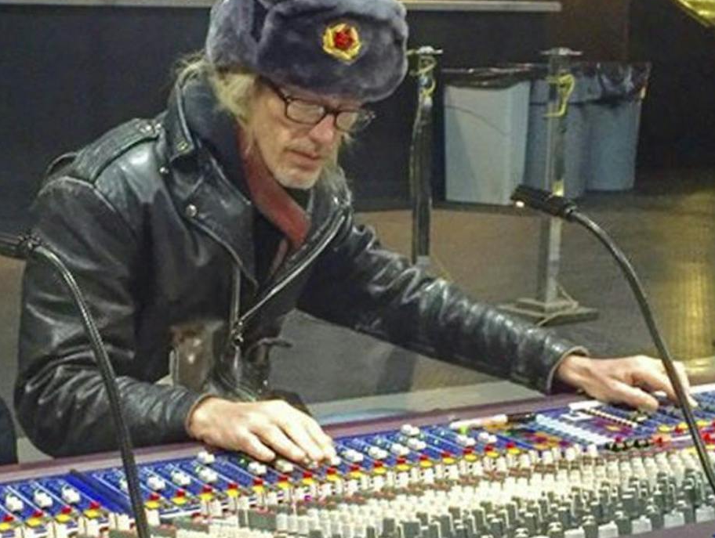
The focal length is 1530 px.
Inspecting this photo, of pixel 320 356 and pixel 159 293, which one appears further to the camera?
pixel 320 356

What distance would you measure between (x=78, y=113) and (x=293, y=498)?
6.51 m

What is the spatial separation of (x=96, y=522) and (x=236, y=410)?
32cm

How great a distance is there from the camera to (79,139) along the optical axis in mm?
7836

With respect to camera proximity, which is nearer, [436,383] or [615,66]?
[436,383]

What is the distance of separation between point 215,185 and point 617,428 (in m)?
0.69

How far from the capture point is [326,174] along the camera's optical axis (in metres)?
2.35

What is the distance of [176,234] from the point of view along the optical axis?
2170 mm

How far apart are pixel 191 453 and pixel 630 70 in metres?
8.11

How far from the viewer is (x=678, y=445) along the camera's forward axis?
1.73 m

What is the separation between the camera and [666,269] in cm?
655

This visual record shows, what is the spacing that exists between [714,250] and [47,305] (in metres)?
5.43

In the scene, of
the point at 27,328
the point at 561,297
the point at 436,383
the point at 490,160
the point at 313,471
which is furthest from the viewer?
the point at 490,160

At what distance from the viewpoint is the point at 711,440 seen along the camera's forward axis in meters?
1.74

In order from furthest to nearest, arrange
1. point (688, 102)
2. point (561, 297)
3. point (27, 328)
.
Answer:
point (688, 102)
point (561, 297)
point (27, 328)

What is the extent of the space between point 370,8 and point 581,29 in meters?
9.43

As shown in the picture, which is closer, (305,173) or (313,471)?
(313,471)

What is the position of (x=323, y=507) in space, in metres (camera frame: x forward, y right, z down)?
(1.50, -0.03, 0.23)

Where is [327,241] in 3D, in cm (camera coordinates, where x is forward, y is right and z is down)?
(229, -5, -4)

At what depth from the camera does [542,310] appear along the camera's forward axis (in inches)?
219

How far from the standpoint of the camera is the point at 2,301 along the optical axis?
5730mm

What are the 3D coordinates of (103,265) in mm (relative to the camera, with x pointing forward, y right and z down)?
(2100, -350, -5)

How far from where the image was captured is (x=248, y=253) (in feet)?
7.25
